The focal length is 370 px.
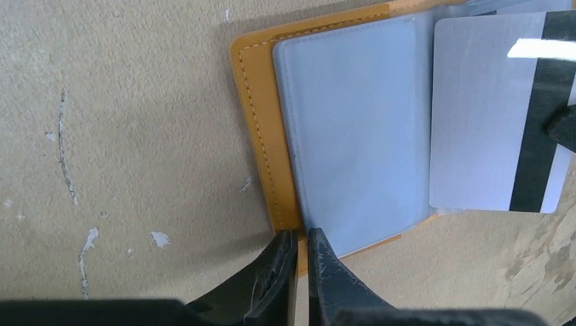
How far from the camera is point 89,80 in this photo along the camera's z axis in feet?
0.368

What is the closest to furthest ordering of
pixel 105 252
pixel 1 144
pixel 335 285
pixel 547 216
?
pixel 335 285 < pixel 1 144 < pixel 105 252 < pixel 547 216

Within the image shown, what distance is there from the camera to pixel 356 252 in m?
0.171

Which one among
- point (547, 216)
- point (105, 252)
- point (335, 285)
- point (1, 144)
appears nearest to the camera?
point (335, 285)

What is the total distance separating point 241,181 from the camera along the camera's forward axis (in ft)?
0.456

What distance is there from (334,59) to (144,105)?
63mm

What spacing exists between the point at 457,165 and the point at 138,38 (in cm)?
12.7

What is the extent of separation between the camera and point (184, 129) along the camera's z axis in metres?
0.126

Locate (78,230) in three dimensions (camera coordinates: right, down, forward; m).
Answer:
(-0.069, 0.022, 0.126)

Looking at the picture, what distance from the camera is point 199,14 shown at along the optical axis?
0.115 m

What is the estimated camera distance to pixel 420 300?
7.98 inches

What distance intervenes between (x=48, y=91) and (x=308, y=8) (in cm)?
8.2

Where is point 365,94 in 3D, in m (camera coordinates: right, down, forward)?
(0.029, -0.025, 0.132)

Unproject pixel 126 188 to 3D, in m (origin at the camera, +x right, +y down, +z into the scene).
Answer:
(-0.053, 0.009, 0.126)

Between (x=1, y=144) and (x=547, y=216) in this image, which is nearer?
(x=1, y=144)

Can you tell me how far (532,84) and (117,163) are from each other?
0.145m

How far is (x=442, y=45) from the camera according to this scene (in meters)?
0.132

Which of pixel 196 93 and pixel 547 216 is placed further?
pixel 547 216

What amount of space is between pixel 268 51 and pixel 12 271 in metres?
0.109

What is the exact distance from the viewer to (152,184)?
12.9 cm

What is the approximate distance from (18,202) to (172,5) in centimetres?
7.6

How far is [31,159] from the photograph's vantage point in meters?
0.115
